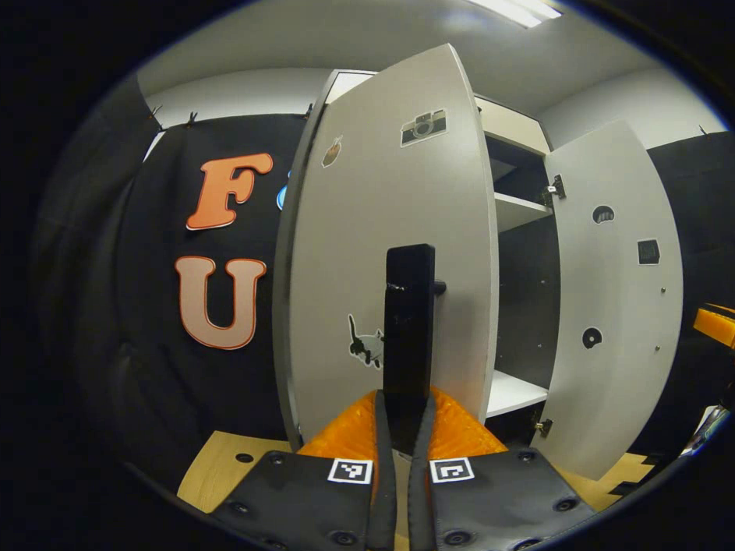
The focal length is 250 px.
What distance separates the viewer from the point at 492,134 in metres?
0.161

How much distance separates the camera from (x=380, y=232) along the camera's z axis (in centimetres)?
14.5

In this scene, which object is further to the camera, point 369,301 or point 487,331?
point 369,301

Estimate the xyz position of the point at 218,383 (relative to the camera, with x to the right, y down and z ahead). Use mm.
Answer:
(-197, 154, 250)

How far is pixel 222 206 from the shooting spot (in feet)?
0.875

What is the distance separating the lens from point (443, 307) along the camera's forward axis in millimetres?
116

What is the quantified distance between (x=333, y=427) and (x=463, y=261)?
107 millimetres

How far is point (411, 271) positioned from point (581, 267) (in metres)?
0.144

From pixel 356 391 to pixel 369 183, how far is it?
15.4cm

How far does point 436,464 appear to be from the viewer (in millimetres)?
58

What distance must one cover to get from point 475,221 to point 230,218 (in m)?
0.279

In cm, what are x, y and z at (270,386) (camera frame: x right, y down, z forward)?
(-12.7, 15.6, 27.0)

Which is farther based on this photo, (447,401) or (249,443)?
(249,443)

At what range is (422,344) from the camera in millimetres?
110

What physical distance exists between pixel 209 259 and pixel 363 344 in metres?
0.226

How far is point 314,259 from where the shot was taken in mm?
167

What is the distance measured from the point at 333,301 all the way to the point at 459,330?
8.2cm

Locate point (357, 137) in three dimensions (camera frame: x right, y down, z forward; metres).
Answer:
(-0.011, -0.119, 0.164)

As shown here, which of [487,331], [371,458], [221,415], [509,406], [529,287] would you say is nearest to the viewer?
[371,458]

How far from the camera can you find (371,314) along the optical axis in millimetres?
145

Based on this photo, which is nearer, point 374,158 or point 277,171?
point 374,158

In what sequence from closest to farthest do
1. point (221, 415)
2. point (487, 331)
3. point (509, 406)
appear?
1. point (487, 331)
2. point (509, 406)
3. point (221, 415)

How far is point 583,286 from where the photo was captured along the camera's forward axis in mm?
136
